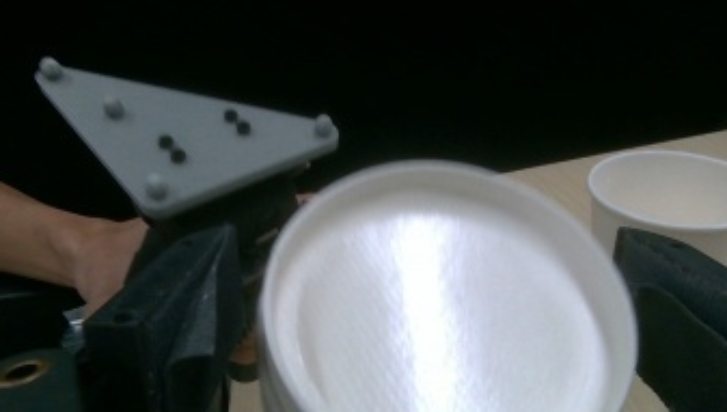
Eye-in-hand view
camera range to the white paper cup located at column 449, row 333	8.0 centimeters
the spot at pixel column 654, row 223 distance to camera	22.9 centimeters
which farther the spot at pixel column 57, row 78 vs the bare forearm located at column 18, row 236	the bare forearm located at column 18, row 236
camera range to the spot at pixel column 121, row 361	6.1 centimeters
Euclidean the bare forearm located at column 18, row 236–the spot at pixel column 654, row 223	35.4 centimeters
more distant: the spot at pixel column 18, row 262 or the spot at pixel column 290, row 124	the spot at pixel column 18, row 262
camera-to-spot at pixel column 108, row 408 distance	6.2 centimeters
